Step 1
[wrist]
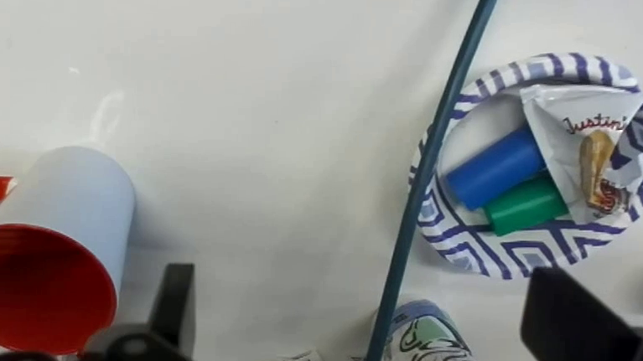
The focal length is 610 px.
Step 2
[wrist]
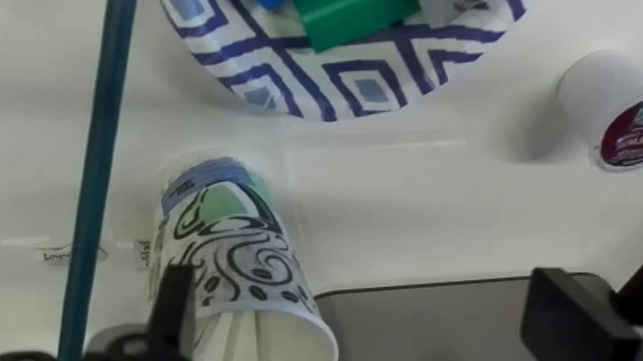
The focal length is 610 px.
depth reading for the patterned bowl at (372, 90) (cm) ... 27.2
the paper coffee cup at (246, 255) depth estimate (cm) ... 24.7
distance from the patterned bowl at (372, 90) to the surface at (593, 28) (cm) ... 11.8
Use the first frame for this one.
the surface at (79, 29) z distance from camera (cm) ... 35.6
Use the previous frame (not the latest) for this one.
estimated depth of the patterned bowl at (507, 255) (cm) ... 42.9
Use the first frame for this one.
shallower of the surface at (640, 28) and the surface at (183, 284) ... surface at (183, 284)
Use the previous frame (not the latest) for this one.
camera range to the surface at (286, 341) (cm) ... 48.4
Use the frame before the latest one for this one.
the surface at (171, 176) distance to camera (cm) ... 40.7
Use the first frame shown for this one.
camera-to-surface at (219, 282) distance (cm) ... 45.1
